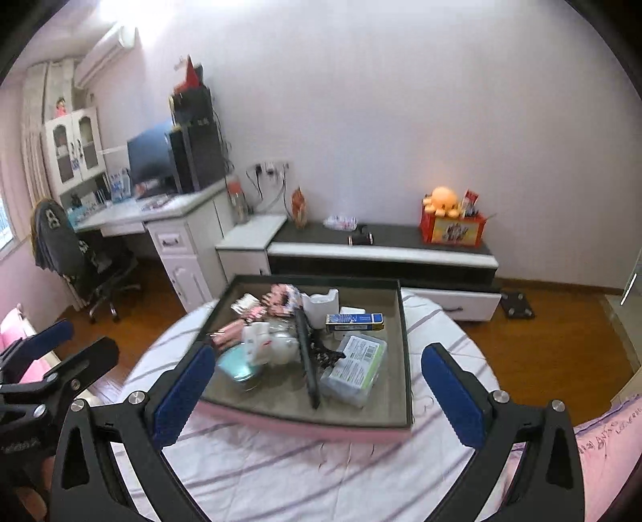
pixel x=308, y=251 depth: 119.7 cm
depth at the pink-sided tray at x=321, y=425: 21.2 cm
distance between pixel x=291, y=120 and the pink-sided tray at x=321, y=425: 137.3 cm
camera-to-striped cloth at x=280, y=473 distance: 20.6 cm
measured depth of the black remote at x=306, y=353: 29.0 cm
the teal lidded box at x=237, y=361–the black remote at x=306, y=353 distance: 9.3 cm
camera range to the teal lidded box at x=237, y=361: 29.8 cm
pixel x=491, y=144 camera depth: 96.3 cm
